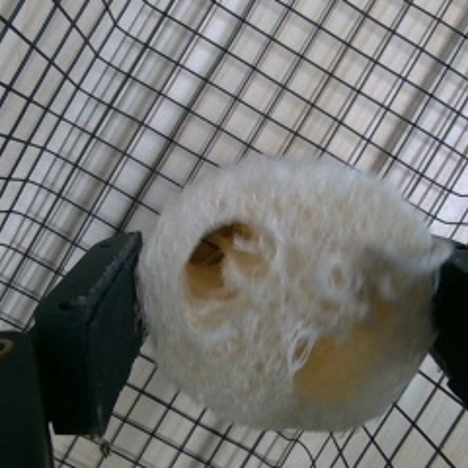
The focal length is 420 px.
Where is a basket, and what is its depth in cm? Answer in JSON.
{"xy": [71, 104], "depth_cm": 15.7}
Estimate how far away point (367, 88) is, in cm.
16.3
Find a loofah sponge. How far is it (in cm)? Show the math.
Position in the image: (293, 258)
Opposite edges: (138, 267), (430, 321)
Apparent span = sqrt((430 - 138)^2 + (321 - 267)^2) = 297 px
Real span ≈ 5.9 cm
Depth = focal length * real span / apparent span = 420 * 5.9 / 297 = 8.3 cm
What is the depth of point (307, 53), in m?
0.161
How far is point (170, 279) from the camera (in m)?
0.082
